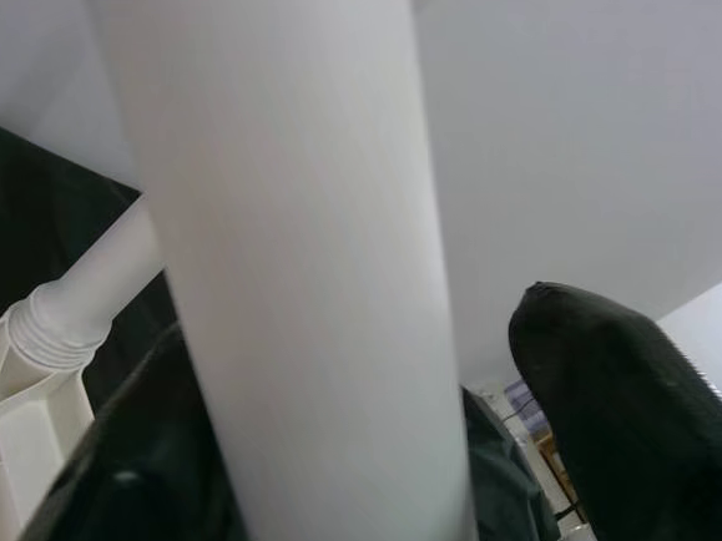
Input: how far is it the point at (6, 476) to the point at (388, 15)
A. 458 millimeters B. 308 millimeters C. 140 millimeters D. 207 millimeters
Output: B
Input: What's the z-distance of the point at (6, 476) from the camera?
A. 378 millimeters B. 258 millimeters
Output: B
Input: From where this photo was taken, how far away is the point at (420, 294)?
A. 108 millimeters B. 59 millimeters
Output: B
